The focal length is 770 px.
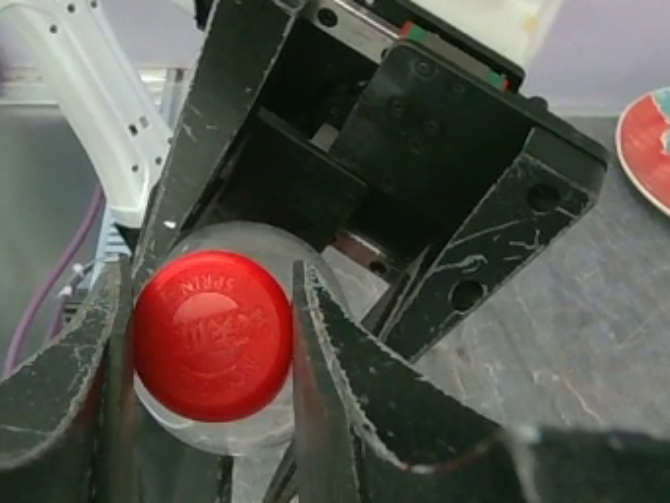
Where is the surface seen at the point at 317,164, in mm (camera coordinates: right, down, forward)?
(-6, -26, 229)

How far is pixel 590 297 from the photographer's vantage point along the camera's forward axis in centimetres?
71.0

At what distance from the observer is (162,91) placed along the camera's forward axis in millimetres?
829

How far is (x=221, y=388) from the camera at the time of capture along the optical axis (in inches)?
5.10

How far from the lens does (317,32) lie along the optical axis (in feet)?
0.672

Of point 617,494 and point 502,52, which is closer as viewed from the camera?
point 617,494

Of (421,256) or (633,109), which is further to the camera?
(633,109)

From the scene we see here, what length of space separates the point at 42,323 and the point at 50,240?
90 millimetres

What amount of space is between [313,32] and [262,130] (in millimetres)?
36

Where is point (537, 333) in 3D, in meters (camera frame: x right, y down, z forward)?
(0.168, 0.067, 0.684)

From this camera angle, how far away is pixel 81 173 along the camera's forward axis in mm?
754

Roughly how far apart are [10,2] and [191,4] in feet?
0.592

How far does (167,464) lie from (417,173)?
440 mm

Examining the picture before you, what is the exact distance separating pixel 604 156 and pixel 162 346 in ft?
0.393

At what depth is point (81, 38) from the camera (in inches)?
18.69

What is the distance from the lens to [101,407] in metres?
0.082

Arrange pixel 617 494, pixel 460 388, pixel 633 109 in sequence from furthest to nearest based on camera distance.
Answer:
pixel 633 109 → pixel 460 388 → pixel 617 494

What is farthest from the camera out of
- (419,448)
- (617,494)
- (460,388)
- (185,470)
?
(460,388)

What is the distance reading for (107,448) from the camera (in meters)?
0.079

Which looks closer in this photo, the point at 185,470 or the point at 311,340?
the point at 311,340

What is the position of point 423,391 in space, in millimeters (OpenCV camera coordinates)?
(10, 16, 91)

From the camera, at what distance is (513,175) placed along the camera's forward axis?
0.189 metres

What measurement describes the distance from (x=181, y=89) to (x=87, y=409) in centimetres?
79.0
